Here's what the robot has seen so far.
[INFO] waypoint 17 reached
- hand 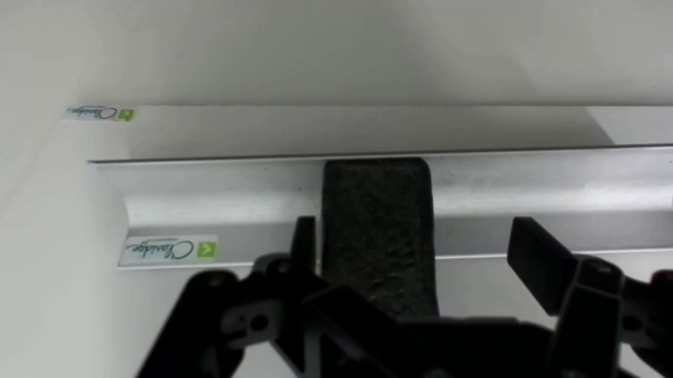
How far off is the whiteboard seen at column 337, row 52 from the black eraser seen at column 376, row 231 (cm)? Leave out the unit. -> 21.9
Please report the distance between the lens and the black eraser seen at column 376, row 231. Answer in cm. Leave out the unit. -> 16.6
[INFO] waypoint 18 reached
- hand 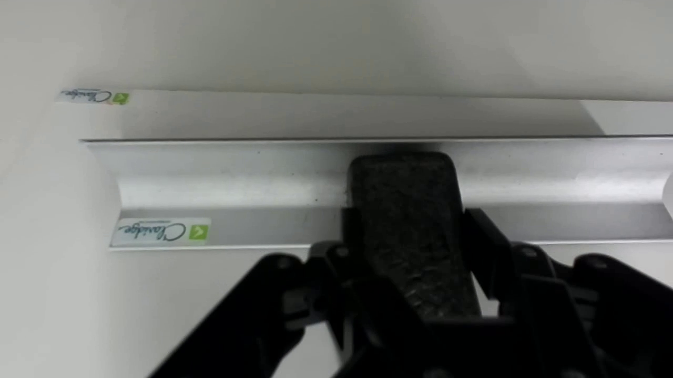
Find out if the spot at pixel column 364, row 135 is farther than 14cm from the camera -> yes
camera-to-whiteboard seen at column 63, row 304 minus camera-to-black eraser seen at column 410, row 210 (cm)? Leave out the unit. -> 2.9
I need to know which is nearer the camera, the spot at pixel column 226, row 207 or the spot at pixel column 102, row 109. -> spot at pixel column 226, row 207
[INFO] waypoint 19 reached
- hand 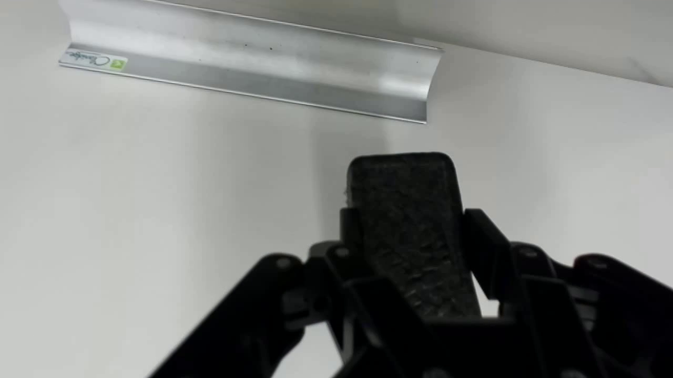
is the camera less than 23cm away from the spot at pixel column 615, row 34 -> no
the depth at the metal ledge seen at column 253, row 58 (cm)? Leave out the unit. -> 32.6
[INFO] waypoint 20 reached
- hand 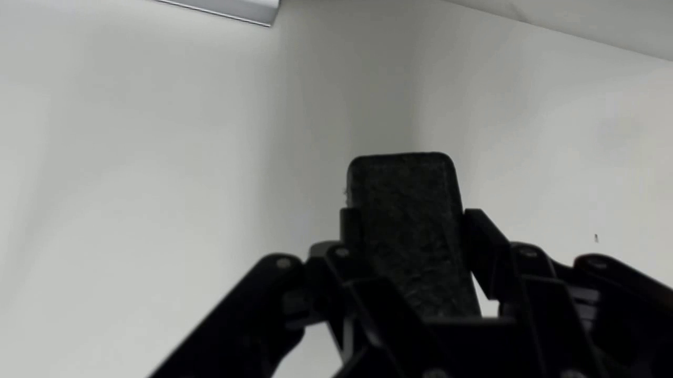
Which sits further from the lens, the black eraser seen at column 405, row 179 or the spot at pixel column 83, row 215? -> spot at pixel column 83, row 215
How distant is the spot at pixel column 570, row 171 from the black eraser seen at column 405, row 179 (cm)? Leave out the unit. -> 23.0
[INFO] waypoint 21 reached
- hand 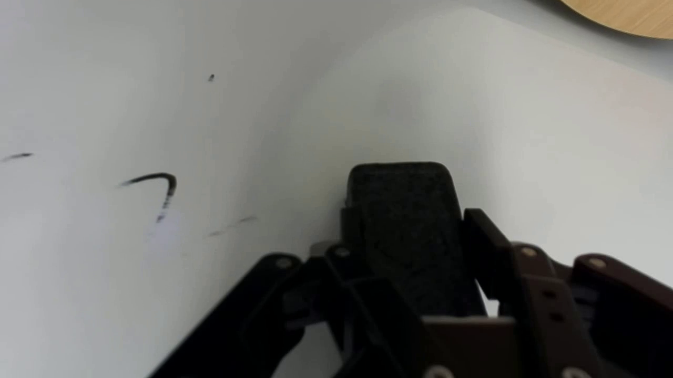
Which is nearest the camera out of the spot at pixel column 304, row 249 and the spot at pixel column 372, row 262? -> spot at pixel column 372, row 262
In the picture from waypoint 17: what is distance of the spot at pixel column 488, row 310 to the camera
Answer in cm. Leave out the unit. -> 19.6
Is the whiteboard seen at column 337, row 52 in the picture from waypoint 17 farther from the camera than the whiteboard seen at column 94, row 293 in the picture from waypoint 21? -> yes
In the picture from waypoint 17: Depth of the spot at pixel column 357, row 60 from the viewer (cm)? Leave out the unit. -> 33.1
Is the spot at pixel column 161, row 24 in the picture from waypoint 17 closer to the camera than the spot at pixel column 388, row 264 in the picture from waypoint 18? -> no
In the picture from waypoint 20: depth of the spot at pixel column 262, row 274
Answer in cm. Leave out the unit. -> 11.2
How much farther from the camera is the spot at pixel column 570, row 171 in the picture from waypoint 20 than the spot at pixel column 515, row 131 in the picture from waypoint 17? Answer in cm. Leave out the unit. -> 6.0
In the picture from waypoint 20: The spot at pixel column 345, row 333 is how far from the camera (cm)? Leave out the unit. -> 10.8
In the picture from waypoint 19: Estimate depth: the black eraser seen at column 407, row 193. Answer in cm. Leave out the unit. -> 16.9
